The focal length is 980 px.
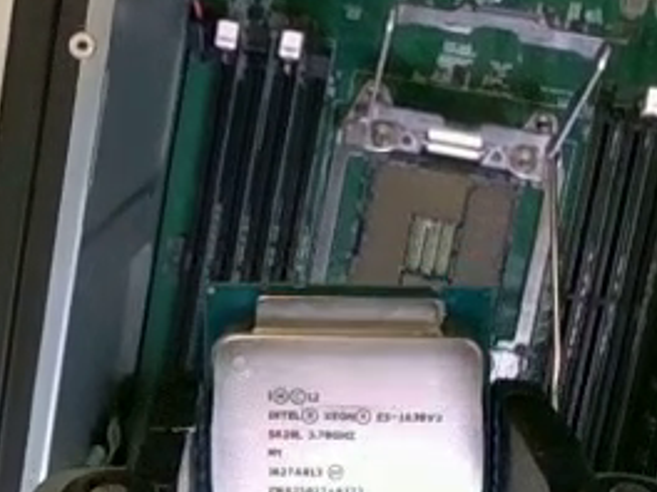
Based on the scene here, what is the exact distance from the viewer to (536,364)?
0.341 m

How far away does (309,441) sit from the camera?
0.143 m

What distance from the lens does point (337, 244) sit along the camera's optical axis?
1.089ft

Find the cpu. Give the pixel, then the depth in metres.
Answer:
(344, 455), 0.143 metres

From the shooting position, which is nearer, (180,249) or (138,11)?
(138,11)

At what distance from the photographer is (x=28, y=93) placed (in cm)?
17.3

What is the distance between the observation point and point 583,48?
29.9 cm

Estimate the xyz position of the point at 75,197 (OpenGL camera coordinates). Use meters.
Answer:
(-0.047, 0.009, -0.179)

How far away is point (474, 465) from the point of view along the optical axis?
0.144 meters

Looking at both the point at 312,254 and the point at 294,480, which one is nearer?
the point at 294,480

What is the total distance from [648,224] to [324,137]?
10.9 cm

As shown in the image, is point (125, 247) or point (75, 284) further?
point (125, 247)

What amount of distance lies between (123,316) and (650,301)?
172 millimetres

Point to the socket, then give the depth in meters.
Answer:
[439,222], 0.327 meters

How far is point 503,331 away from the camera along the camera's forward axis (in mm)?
338

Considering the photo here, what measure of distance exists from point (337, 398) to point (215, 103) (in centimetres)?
19.7

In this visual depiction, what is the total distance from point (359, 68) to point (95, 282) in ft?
0.384

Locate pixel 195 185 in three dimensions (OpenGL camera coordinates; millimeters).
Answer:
(-45, 21, -330)

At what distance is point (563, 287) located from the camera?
0.333m
